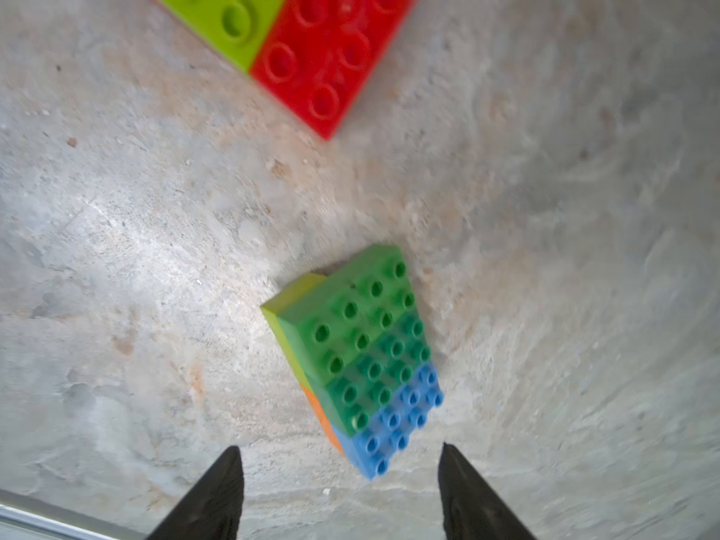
what's the side-to-side gap from the fingers to the green brick at (234, 23)
3.3 cm left
Determine the left-right offset of the blue brick at (371, 447) from the fingertips.
1.8 cm right
wrist camera vertical offset from the gripper axis to the green brick at (234, 23)
11.4 cm up
How deep is the green brick at (234, 23) relative to the fingertips, in the gripper's pointing direction?
around 5.6 cm
How far away along the pointing direction is the blue brick at (371, 447) from the gripper fingertips?
around 4.4 cm
